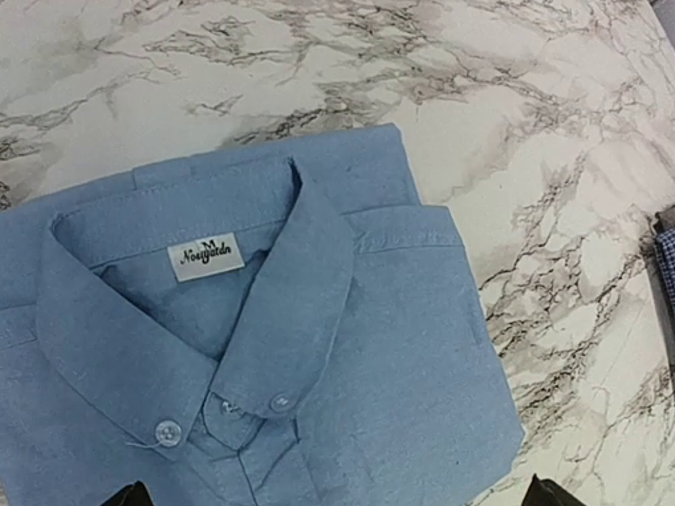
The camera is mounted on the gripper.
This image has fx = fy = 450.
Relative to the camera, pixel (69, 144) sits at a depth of 0.221 metres.
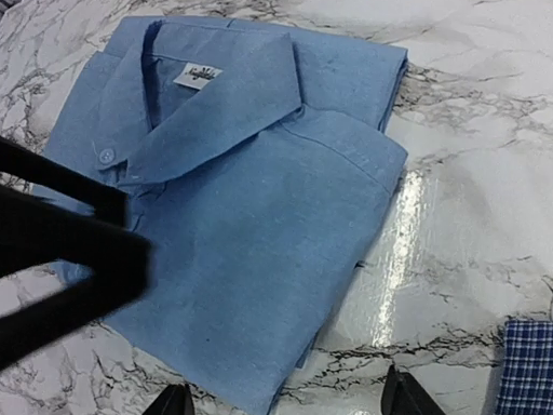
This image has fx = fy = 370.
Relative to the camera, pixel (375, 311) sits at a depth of 0.192 metres.
